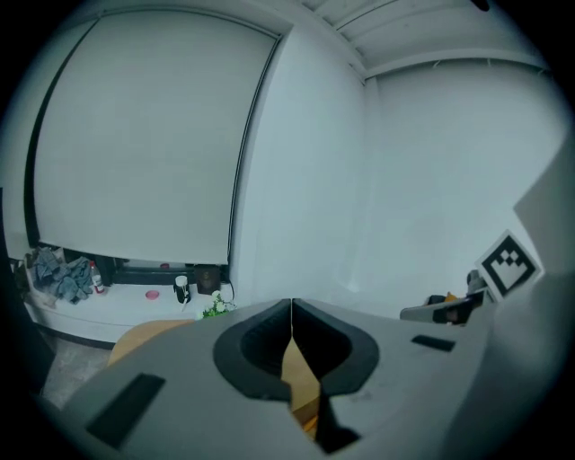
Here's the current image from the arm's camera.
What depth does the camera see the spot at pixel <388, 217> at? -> 99.0 cm
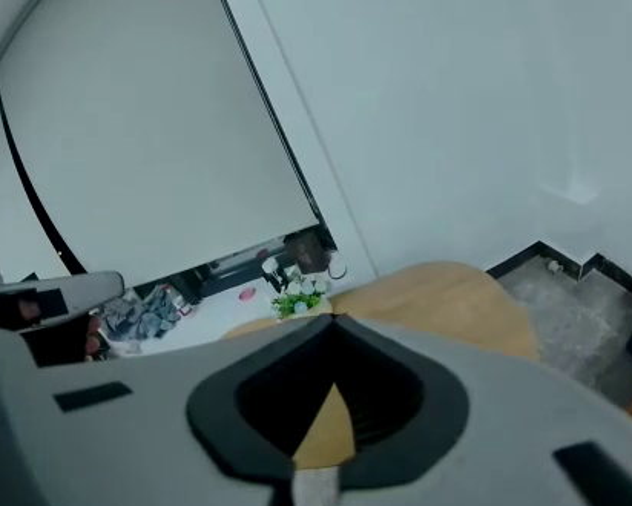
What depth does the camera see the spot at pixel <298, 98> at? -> 62.5 cm
